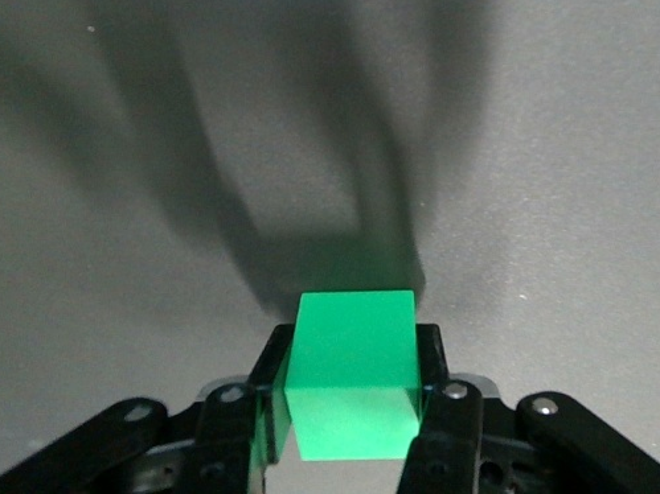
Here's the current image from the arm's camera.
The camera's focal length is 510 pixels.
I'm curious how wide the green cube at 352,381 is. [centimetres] I'd estimate 3 centimetres.
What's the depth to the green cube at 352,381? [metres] That's 0.13 metres.
